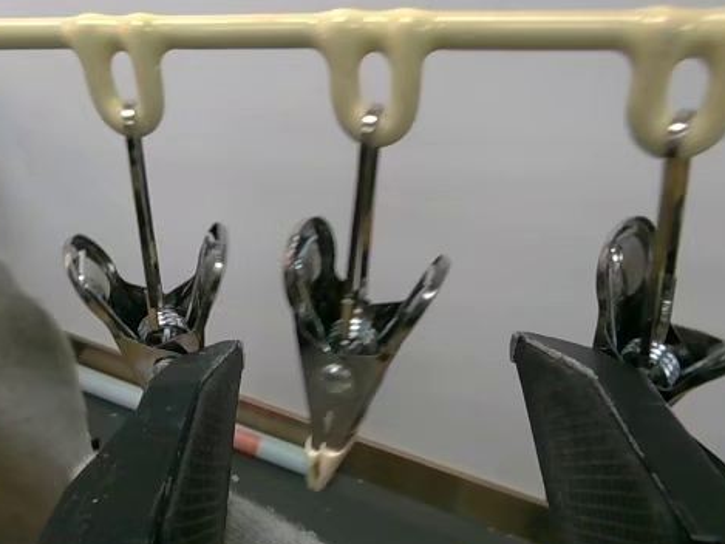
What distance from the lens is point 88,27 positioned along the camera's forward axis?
4.54 inches

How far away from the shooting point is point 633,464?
0.224ft

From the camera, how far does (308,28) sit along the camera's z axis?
0.353 feet

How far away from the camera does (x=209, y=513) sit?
7.4cm

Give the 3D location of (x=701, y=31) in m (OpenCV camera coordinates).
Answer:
(0.055, -0.039, 0.101)

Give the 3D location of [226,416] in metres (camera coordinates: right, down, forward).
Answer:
(-0.020, 0.022, 0.088)

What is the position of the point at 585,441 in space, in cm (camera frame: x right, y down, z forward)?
(2.9, 2.2, 8.0)

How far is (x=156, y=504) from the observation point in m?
0.062

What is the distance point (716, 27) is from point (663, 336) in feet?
0.166

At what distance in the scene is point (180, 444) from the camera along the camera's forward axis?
0.226 feet

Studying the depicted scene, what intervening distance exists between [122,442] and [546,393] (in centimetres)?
6.4

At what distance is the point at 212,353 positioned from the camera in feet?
0.306

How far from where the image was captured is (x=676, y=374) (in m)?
0.094

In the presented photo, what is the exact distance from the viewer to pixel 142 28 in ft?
0.379

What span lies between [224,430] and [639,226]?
0.088 metres
